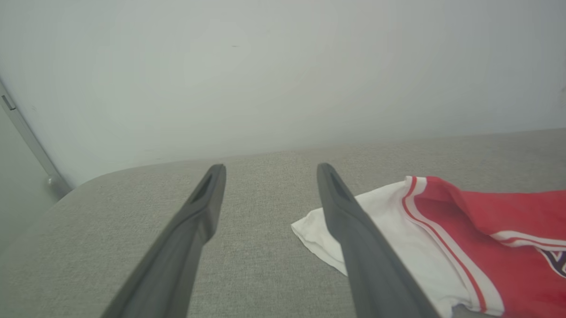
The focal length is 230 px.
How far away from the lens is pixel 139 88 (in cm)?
51.1

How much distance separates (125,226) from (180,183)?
91 mm

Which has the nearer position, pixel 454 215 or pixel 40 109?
pixel 454 215

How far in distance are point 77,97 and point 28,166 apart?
22.6 cm

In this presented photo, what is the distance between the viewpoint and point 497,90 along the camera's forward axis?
1.834ft

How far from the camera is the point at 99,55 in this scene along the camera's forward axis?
47.0 cm

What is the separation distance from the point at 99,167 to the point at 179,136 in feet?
0.857

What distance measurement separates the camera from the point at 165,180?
35.0cm

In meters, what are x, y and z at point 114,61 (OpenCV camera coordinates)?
(-0.367, -0.213, 0.478)

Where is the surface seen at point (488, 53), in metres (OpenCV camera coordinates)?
(0.478, -0.245, 0.512)

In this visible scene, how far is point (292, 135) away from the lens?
592mm

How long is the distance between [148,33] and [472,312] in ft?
2.066

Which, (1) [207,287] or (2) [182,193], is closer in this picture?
(1) [207,287]

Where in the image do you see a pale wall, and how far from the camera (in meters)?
(281, 62), 0.500 meters

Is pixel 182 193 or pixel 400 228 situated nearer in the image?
pixel 400 228

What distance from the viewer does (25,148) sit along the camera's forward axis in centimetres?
53.1

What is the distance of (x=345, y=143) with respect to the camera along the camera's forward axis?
2.000ft

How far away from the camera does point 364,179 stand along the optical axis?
0.305 meters

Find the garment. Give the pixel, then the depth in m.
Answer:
(498,213), 0.202 m
